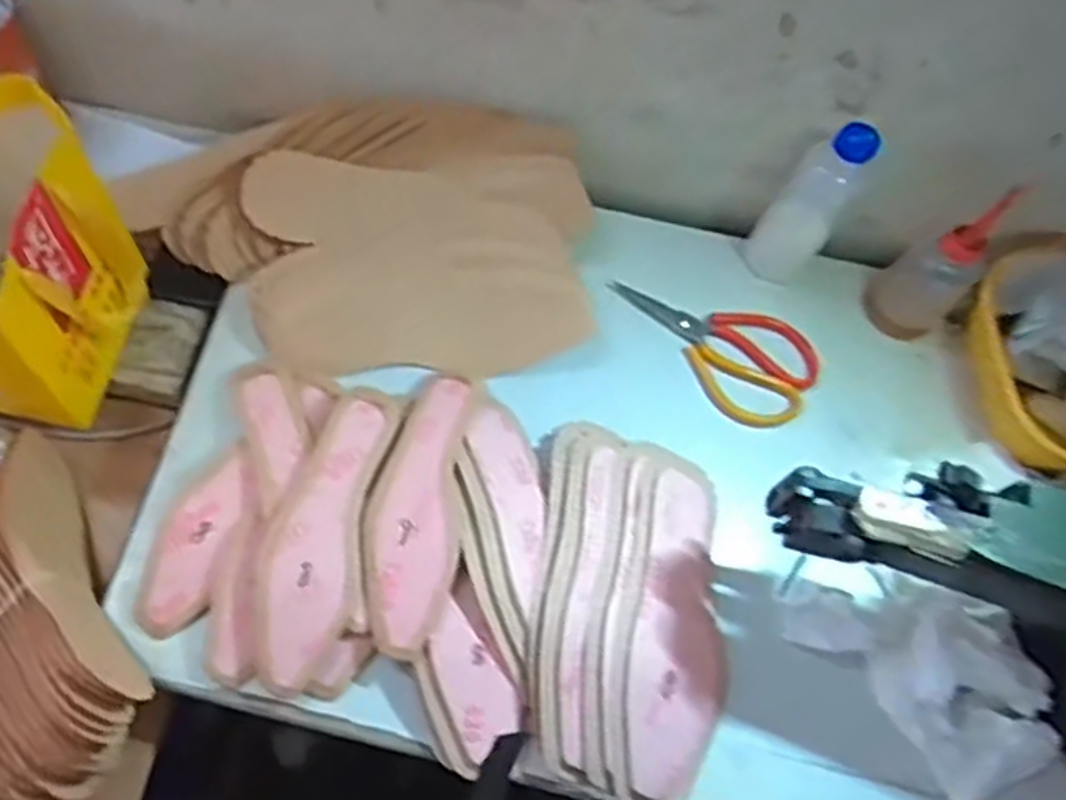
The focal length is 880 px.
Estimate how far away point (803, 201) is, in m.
0.73
